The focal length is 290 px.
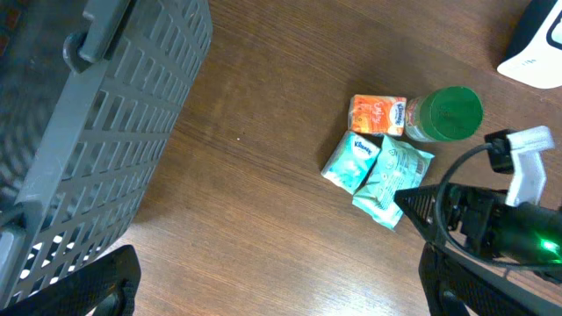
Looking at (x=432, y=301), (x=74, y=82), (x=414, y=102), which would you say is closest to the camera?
(x=432, y=301)

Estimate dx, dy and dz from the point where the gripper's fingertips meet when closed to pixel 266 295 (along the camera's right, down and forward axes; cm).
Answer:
(-2.3, 17.2, 33.1)

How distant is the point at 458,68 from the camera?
422 mm

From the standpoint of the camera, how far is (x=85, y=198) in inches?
8.78

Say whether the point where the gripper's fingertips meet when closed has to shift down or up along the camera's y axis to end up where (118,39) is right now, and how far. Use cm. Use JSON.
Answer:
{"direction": "up", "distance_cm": 10.3}

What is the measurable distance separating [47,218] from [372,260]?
1.299ft

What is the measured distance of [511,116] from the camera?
16.77 inches

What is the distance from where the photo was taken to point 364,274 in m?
0.429

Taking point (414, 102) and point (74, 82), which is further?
point (414, 102)

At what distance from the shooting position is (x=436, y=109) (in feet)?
1.107

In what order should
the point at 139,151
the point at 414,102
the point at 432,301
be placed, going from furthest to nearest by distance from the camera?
the point at 414,102 → the point at 139,151 → the point at 432,301

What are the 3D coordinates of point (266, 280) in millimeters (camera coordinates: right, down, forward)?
(-24, 182, 426)

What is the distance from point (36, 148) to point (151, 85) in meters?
0.272

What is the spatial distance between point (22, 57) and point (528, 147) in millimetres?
615

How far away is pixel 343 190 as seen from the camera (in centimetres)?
42.3

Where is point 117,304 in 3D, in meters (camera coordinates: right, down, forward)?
(-0.050, 0.044, 0.085)

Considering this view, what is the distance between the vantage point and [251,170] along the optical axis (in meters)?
0.419

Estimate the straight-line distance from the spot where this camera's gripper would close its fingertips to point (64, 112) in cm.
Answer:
15.8

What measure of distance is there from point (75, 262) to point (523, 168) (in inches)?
16.62

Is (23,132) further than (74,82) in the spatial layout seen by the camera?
Yes

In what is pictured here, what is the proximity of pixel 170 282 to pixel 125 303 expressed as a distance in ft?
1.249

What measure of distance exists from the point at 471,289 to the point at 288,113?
14.32 inches

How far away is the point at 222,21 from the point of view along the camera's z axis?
1.345 ft

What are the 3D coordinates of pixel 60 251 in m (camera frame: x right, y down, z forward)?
(-0.173, 0.072, 0.220)

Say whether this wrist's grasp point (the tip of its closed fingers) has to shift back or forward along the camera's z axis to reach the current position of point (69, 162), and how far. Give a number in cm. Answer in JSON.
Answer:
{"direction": "forward", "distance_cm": 8.7}

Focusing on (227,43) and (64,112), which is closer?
(64,112)

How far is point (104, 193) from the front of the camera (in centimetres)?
25.9
